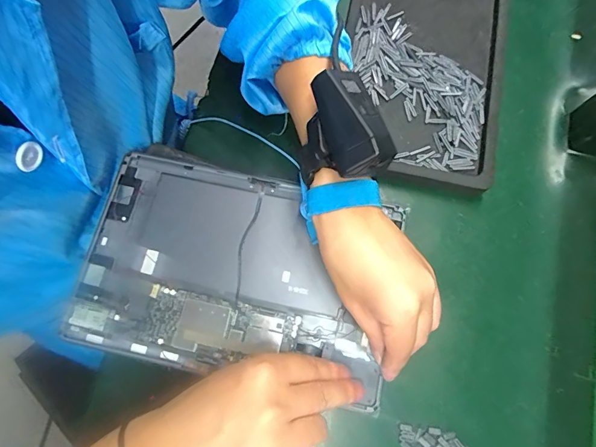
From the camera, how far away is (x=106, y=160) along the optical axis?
0.31 meters

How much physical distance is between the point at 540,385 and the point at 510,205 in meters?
0.15

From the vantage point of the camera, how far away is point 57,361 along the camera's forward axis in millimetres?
638

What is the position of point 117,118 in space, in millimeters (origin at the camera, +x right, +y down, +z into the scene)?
(-145, -85, 297)

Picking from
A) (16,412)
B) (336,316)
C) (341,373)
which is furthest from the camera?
(16,412)

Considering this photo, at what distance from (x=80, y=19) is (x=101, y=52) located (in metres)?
0.03

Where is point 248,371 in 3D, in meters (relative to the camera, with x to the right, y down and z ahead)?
(-0.029, 0.086, 0.215)

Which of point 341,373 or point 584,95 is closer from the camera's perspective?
point 341,373

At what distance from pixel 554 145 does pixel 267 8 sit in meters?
0.29

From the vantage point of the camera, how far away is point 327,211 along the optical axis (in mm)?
258

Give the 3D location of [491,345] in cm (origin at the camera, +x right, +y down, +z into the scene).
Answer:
(16.0, 10.1, 30.4)

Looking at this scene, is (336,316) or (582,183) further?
(582,183)

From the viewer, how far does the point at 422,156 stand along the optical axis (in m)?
0.34

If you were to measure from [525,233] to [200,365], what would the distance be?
0.983 ft

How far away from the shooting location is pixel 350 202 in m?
0.26

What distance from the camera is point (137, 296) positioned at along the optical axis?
0.30 m

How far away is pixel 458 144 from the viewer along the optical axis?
1.109 feet

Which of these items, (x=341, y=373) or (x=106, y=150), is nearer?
(x=341, y=373)

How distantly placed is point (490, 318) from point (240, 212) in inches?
9.10

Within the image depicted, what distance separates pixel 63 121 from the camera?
0.23 meters

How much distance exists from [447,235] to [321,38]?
0.20 m

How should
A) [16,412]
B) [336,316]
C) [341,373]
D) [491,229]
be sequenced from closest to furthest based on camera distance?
[341,373]
[336,316]
[491,229]
[16,412]

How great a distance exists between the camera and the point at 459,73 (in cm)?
35.9
